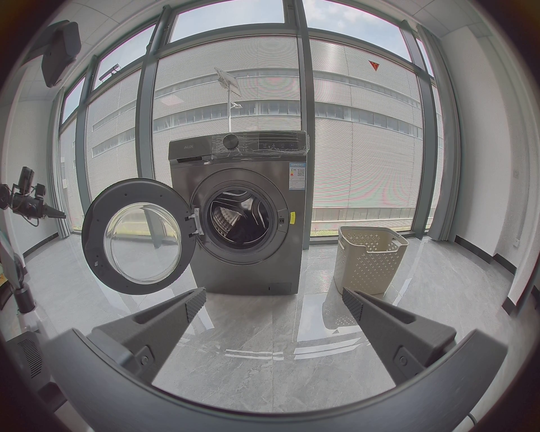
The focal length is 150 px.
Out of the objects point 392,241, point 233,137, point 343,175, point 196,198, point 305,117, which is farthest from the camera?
point 343,175

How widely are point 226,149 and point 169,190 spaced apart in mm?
270

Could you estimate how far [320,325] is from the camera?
580mm

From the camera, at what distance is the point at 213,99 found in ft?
3.303

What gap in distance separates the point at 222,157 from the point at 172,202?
263 mm

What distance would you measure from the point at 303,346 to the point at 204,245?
64.6cm

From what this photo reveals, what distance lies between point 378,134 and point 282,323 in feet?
5.343

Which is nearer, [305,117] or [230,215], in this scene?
[230,215]

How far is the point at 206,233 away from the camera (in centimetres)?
65.4

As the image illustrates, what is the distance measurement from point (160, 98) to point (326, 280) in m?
2.120

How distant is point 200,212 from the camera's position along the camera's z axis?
620mm

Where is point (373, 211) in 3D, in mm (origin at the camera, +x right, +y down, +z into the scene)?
(1048, -40, 1300)

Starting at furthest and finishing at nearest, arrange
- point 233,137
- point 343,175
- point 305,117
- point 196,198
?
1. point 343,175
2. point 305,117
3. point 196,198
4. point 233,137

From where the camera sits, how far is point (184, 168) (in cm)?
55.0

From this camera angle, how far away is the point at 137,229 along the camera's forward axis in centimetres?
40.3

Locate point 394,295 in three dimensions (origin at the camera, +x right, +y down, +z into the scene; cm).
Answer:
(76.7, 49.1, 66.0)

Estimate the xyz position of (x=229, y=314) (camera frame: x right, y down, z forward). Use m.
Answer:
(-0.208, 0.511, 0.656)

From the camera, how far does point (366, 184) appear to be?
120.1 centimetres

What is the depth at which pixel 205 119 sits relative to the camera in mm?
1063

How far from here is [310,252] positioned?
1216 millimetres

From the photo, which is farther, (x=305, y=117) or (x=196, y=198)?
(x=305, y=117)

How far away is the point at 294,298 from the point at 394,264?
587 millimetres
